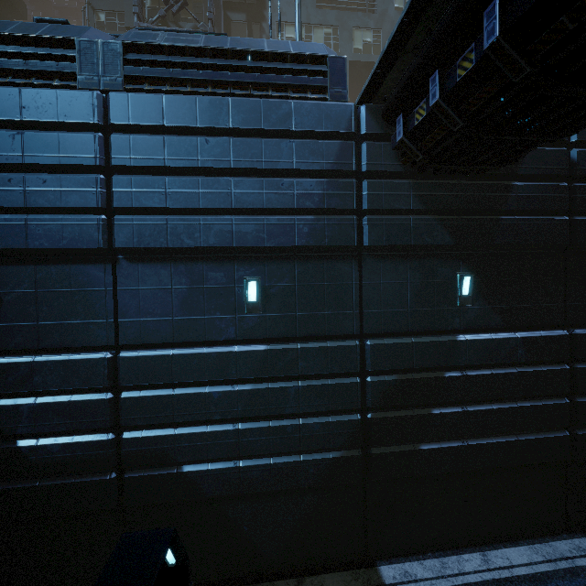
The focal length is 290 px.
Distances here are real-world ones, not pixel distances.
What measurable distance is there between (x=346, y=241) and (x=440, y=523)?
8.08 metres

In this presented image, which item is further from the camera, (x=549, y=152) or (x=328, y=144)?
(x=549, y=152)

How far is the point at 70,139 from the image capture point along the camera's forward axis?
6562 mm

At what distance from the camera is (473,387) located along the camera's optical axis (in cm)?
781

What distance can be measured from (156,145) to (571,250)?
37.4ft

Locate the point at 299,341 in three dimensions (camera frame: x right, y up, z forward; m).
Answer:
(0.18, -1.26, 7.51)

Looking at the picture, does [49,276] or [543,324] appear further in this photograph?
[543,324]

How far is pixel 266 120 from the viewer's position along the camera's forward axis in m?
7.05

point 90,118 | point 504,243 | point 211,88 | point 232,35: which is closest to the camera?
point 90,118

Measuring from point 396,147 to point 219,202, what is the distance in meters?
4.58

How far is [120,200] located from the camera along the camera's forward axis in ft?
22.0

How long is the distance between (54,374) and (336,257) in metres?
7.11

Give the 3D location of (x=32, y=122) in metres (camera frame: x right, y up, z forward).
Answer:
(-5.77, 3.78, 6.49)

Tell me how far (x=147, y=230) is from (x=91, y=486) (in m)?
6.05

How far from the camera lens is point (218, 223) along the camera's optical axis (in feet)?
22.9

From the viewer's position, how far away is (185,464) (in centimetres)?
709

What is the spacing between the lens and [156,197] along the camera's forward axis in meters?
6.79

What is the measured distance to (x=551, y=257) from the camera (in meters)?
8.25

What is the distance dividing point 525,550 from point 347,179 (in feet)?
36.4

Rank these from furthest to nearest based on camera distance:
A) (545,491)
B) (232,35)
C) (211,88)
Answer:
1. (232,35)
2. (545,491)
3. (211,88)

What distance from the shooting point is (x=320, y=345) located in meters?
7.32

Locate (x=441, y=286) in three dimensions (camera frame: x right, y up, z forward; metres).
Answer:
(4.00, 0.18, 7.88)

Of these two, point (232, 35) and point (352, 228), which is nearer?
point (352, 228)
